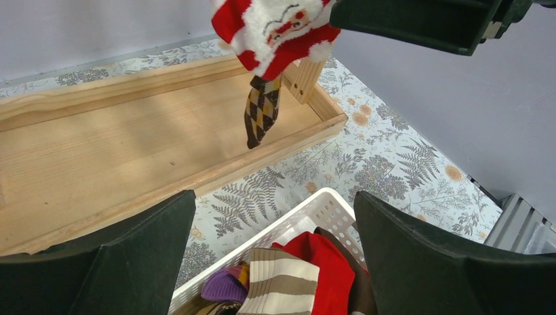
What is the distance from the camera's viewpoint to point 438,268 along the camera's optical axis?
72 millimetres

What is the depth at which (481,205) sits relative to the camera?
1.939 ft

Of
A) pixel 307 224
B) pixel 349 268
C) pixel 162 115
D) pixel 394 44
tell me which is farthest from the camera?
pixel 394 44

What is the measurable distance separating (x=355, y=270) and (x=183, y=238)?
0.297 m

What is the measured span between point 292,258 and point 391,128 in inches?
17.89

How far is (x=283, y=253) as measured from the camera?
32.4cm

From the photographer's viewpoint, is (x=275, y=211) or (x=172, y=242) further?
(x=275, y=211)

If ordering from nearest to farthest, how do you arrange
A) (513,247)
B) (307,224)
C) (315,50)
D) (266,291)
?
(315,50)
(266,291)
(307,224)
(513,247)

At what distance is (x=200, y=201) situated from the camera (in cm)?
43.5

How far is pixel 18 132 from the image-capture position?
411 millimetres

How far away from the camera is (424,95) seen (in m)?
0.693

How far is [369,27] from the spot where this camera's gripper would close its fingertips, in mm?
111

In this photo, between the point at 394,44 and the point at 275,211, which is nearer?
the point at 275,211

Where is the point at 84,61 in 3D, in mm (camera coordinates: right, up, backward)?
(-372, 189, -532)

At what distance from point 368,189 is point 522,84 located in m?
0.373

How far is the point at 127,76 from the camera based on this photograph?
469mm

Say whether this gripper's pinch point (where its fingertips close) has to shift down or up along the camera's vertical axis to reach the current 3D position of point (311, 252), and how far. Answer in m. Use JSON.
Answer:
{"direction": "down", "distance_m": 0.093}

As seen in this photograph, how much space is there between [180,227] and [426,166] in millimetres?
610

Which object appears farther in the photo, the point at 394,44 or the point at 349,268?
the point at 394,44

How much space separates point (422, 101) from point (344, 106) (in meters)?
0.217

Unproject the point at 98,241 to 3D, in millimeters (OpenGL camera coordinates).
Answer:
(-52, -23, -80)

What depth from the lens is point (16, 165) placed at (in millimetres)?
386

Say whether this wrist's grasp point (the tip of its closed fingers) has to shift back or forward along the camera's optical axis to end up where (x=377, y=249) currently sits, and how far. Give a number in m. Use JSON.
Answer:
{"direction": "back", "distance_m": 0.033}

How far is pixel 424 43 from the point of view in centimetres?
15.7

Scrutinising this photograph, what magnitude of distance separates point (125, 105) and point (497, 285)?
547 millimetres

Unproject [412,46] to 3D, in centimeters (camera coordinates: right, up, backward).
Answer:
(31.6, 27.1, -66.6)

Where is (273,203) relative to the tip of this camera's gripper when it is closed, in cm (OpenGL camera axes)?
(-0.9, -5.3, -31.6)
